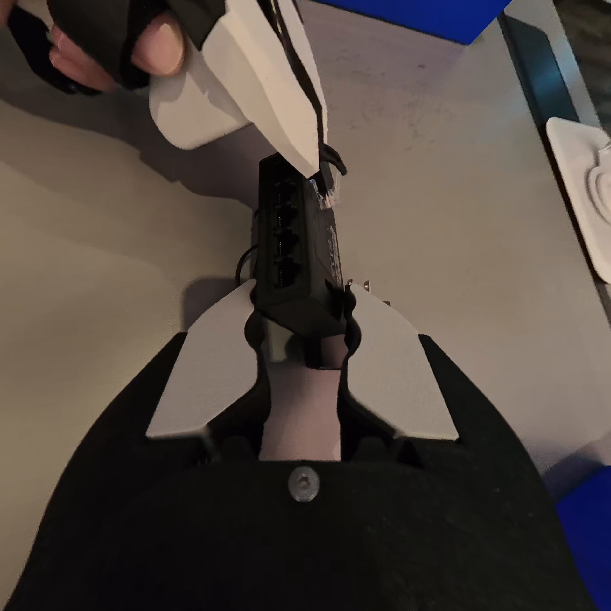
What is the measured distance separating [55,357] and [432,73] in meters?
0.40

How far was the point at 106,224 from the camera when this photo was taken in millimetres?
142

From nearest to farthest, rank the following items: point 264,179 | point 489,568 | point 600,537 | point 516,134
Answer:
point 489,568 → point 264,179 → point 600,537 → point 516,134

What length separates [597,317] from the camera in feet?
0.94

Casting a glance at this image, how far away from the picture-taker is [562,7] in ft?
8.23

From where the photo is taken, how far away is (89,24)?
0.248ft

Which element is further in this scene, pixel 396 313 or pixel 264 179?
pixel 264 179

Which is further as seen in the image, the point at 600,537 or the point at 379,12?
the point at 379,12

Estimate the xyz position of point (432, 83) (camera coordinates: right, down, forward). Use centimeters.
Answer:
(13.3, -23.2, 26.8)

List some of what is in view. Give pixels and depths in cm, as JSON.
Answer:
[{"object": "white tray", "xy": [582, 198], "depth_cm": 32.0}, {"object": "black switch", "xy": [297, 251], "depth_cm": 10.2}]

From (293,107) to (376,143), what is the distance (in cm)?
16.2

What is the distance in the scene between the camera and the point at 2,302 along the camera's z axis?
121 mm

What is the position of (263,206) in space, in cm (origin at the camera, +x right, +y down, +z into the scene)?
(-1.9, -4.5, 11.6)

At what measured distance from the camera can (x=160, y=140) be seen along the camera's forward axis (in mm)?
161

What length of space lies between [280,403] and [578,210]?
0.42 meters

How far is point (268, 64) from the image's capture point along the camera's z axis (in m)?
0.08

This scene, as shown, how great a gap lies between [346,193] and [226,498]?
20.4 centimetres

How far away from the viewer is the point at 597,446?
0.800 ft
